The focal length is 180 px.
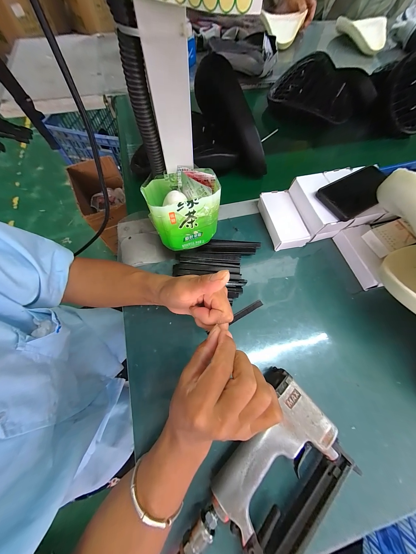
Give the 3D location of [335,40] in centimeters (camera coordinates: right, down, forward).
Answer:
(65.1, -120.8, 90.4)

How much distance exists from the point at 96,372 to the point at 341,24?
173.7 centimetres

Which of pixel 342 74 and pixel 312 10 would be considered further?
pixel 312 10

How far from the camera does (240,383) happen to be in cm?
13.5

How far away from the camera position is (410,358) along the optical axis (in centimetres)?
28.9

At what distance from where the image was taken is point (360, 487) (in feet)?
0.750

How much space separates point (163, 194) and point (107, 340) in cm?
35.0

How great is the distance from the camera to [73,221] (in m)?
1.368

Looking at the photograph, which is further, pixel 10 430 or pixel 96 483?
pixel 96 483

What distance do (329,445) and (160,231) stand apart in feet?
1.172

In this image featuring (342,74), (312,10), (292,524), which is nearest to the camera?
(292,524)

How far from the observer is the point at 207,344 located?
0.171 m

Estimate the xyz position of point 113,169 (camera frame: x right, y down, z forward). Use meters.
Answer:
(-0.582, -0.658, 1.088)

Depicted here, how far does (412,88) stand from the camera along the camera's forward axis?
1.724 ft

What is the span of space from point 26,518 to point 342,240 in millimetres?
549

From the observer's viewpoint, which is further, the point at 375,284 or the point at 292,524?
the point at 375,284

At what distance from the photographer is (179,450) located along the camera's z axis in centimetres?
17.3

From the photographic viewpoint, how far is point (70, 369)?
0.343 metres

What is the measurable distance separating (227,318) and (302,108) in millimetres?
738

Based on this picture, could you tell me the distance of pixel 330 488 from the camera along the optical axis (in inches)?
8.15

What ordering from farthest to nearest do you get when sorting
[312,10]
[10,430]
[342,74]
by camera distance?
1. [312,10]
2. [342,74]
3. [10,430]

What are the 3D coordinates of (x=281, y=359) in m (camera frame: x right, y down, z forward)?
(0.116, 0.130, 0.278)

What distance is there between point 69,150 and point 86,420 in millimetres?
1589
